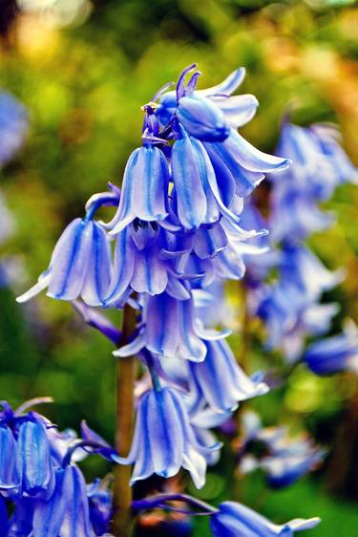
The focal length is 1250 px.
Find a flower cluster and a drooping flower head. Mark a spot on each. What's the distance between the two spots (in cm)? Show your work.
Flower cluster: pixel (173, 260), depth ≈ 24.1 cm
Drooping flower head: pixel (252, 523), depth ≈ 26.1 cm
Offset in the image plane ≈ 5.7 cm
Depth offset = 26.1 − 24.1 = 2.0 cm
Total distance = √(offset in the image plane² + depth offset²) = √(5.7² + 2.0²) = 6.0 cm
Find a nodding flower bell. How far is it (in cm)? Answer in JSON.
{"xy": [79, 260], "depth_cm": 24.5}
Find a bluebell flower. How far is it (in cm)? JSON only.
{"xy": [171, 330], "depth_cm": 24.8}
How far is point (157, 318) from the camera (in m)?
0.25
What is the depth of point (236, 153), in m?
0.24
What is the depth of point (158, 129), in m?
0.24
